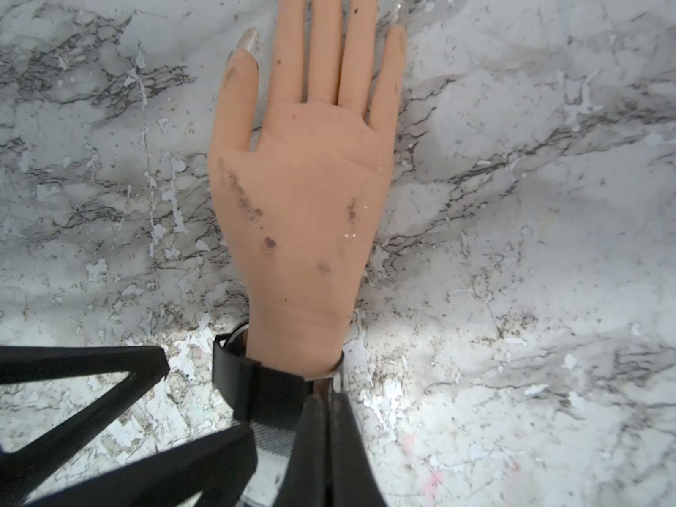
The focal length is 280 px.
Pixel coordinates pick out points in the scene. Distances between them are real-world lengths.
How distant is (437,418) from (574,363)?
76 mm

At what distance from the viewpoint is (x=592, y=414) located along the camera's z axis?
0.517ft

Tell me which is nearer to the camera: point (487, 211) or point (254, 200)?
point (254, 200)

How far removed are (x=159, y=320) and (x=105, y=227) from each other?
65 mm

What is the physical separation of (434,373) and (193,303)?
0.145m

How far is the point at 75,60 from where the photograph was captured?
0.558 feet

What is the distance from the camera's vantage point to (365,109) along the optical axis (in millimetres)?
145

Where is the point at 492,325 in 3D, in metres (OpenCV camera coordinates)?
(0.082, 0.036, 0.160)

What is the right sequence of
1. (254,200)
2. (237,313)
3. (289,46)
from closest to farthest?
(254,200) < (289,46) < (237,313)

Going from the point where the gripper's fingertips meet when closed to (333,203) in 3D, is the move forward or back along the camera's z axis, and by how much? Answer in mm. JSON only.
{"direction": "forward", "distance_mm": 30}

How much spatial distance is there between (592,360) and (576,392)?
0.058 ft

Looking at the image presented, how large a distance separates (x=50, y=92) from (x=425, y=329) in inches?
10.71

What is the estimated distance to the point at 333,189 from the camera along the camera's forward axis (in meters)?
0.126

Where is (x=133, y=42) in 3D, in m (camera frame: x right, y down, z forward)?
(-0.128, -0.123, 0.168)

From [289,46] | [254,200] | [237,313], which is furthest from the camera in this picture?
[237,313]

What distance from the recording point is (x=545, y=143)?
0.158 m

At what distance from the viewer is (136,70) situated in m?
0.169

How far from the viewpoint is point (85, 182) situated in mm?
171

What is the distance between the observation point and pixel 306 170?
0.124m

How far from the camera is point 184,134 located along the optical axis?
167 millimetres

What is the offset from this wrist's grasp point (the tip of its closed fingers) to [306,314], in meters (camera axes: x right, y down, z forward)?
(-0.008, -0.026, 0.026)

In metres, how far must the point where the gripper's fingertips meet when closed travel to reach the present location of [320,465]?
0.028

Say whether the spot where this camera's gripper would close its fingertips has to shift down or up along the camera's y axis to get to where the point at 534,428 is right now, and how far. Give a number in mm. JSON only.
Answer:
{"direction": "down", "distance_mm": 37}

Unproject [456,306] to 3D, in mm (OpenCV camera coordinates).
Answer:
(64, 27, 160)

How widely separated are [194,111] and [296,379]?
0.511 feet

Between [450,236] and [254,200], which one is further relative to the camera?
[450,236]

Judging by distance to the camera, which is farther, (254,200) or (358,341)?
(358,341)
